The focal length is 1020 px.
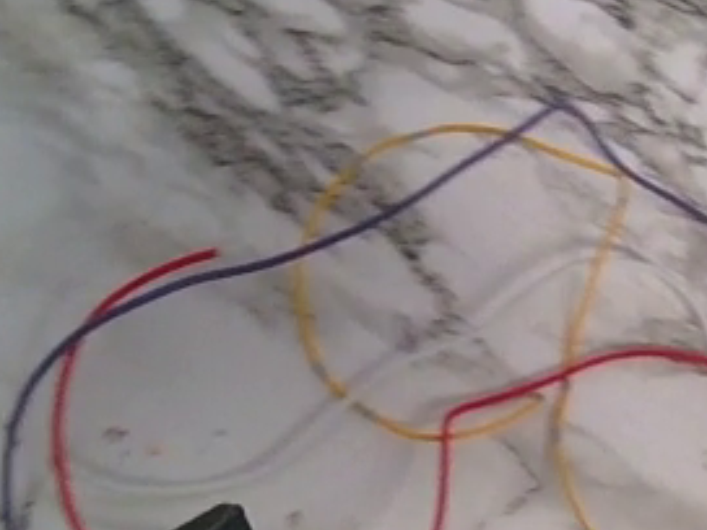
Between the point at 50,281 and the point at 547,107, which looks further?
the point at 547,107

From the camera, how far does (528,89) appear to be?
0.257 m

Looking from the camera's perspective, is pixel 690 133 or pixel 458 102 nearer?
pixel 458 102

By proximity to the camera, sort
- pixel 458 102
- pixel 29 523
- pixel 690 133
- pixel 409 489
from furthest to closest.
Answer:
1. pixel 690 133
2. pixel 458 102
3. pixel 409 489
4. pixel 29 523

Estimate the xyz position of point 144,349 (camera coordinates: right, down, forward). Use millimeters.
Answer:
(-41, 17, 211)

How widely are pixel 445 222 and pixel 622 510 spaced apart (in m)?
0.081

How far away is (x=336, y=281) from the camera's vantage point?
0.228 m

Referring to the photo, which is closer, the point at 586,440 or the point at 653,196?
the point at 586,440

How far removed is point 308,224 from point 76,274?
0.049m

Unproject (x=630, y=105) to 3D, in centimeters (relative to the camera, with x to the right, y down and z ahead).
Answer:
(7.3, -4.2, 26.7)

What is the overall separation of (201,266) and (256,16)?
0.192 ft

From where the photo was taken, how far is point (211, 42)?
23.3 centimetres

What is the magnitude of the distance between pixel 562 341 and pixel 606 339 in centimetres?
1.3

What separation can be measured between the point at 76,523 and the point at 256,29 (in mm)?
112

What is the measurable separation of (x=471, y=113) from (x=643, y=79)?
5.4cm

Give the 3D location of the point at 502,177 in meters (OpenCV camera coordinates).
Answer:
(0.036, -0.021, 0.249)

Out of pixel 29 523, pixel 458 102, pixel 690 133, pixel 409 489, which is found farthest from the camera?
pixel 690 133

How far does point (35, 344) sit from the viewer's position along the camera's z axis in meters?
0.205

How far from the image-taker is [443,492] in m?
0.223

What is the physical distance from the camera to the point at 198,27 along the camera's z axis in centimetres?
23.3

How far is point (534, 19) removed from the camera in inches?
10.37

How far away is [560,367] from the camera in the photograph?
24.1cm

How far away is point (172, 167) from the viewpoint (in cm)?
22.3
